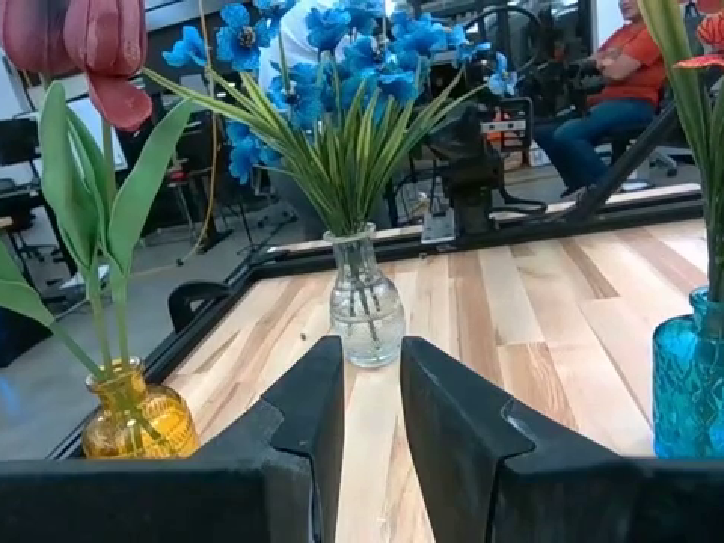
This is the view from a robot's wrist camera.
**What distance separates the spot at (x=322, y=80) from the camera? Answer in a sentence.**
In this image, the depth of the spot at (x=322, y=80) is roughly 35 cm.

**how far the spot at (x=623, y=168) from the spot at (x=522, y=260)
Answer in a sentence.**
The Euclidean distance from the spot at (x=623, y=168) to the spot at (x=522, y=260) measures 19 cm.

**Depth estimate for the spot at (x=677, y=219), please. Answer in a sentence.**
Relative to the camera, the spot at (x=677, y=219) sits at a depth of 70 cm.

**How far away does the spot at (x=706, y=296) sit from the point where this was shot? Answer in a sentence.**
The depth of the spot at (x=706, y=296) is 28 cm.

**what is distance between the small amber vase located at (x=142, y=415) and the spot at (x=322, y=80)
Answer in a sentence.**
The direct distance between the small amber vase located at (x=142, y=415) and the spot at (x=322, y=80) works out to 26 cm.

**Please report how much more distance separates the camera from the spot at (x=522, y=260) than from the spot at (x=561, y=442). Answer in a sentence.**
The difference in camera distance, the spot at (x=522, y=260) minus the spot at (x=561, y=442), is 61 cm.

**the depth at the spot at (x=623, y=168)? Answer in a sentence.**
The camera is separated from the spot at (x=623, y=168) by 69 cm.

